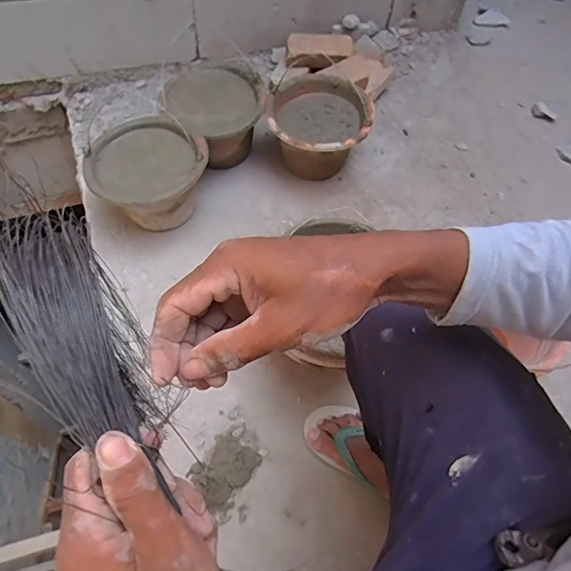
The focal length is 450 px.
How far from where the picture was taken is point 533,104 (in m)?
1.352

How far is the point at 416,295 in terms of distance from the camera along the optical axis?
0.287 metres

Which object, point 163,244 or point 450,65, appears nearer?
point 163,244

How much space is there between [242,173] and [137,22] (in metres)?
0.494

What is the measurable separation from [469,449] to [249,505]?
471mm

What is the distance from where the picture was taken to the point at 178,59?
129.1 cm

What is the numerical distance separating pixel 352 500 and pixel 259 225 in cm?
60.9

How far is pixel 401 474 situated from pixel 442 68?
133.7cm

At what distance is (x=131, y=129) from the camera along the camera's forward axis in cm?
100.8

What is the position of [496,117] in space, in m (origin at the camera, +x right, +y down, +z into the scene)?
(0.610, -0.488, 1.308)

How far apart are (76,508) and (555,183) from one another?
1351mm

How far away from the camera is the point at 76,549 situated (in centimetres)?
21.8

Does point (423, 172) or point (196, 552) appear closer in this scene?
point (196, 552)

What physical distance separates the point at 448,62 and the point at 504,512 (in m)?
1.394

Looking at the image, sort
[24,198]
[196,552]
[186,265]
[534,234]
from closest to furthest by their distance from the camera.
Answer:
[196,552]
[534,234]
[186,265]
[24,198]

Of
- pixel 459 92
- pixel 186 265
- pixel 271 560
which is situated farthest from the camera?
pixel 459 92

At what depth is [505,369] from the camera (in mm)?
410

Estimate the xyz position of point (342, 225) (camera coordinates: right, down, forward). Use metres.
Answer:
(0.098, -0.103, 0.779)

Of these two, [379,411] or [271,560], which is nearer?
[379,411]

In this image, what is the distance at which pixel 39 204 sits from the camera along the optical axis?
5.112ft

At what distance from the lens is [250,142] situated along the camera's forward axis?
1111 mm

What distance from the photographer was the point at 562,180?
123.1 centimetres

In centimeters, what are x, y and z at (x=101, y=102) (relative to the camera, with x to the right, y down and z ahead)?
(-51.6, -51.4, 126.5)
